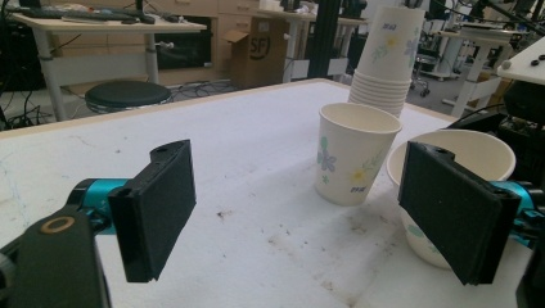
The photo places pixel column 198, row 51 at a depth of 2799 mm.
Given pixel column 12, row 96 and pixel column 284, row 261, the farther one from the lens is pixel column 12, row 96.
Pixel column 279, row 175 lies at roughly 301 mm from the camera.
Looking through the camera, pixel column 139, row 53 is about 1852 mm away.
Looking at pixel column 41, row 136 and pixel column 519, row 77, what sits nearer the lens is pixel column 519, row 77.
